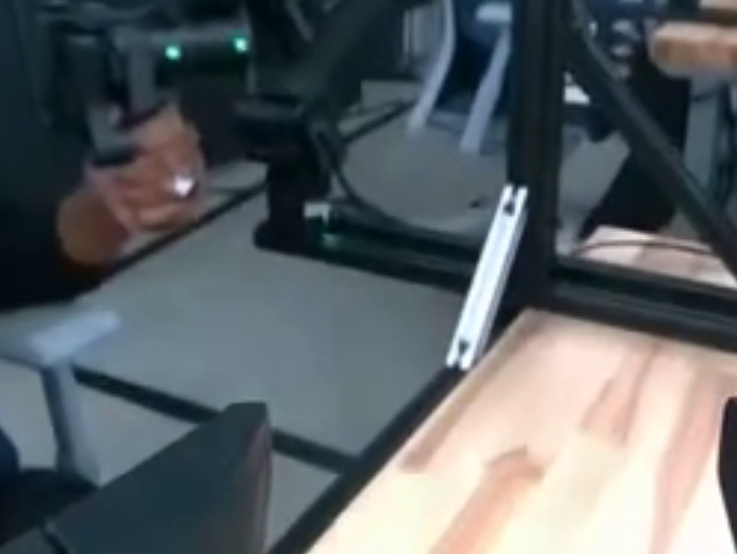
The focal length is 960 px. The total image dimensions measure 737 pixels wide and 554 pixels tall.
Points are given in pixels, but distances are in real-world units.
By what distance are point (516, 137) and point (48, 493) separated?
53.6 cm

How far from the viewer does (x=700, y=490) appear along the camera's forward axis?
0.590 m

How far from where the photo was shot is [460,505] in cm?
59.0

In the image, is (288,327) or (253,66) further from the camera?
(288,327)

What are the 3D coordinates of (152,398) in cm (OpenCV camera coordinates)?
(-48.3, 27.4, 220.3)

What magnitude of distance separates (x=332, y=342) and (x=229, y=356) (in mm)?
253

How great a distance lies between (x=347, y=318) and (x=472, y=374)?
178.7 cm

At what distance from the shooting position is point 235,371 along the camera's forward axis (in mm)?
2293

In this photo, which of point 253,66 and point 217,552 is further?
point 253,66

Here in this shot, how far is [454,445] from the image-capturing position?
25.43 inches

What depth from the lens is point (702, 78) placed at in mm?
1661

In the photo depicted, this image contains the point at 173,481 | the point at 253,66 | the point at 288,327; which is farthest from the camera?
the point at 288,327

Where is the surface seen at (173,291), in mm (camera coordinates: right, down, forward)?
(-531, 41, 2685)

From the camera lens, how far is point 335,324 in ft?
8.118

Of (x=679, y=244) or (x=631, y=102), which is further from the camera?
(x=679, y=244)

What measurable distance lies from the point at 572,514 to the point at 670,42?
1.285 m

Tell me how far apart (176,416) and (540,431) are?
1588mm

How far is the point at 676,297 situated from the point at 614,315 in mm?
57

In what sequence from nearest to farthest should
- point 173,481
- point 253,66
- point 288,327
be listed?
point 173,481
point 253,66
point 288,327

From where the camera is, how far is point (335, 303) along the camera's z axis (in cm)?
257.5

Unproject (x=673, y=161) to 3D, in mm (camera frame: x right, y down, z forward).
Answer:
(226, -85, 700)

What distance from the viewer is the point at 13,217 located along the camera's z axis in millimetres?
921

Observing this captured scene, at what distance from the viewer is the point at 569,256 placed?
2.858 ft
